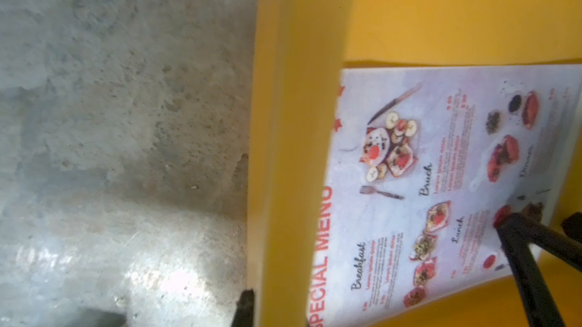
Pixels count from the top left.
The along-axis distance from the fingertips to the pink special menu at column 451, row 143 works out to 0.070 m.
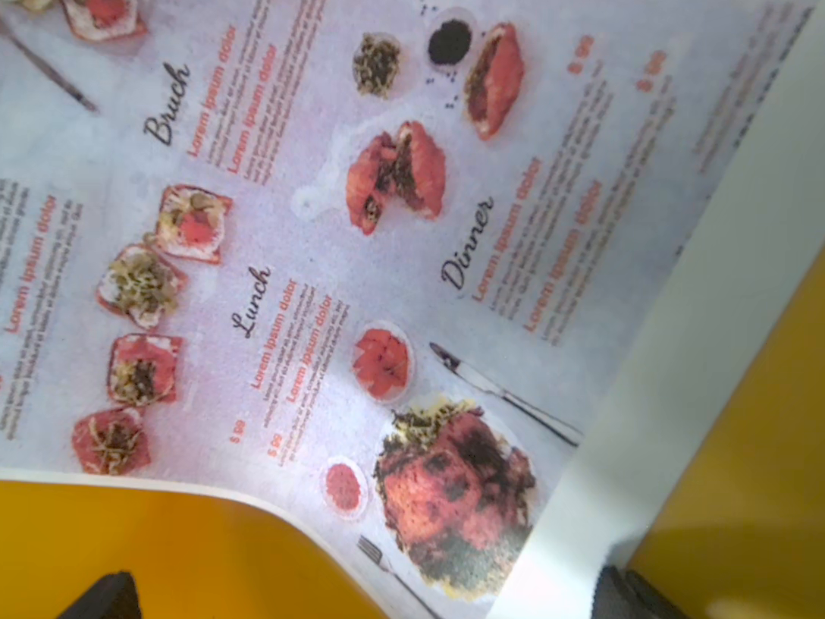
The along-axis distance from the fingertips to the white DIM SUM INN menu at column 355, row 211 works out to 0.057 m.
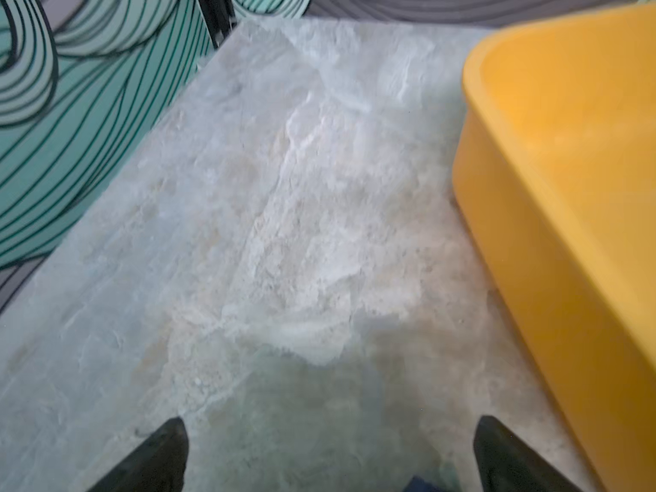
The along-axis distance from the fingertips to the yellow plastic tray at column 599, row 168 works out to 0.135 m.
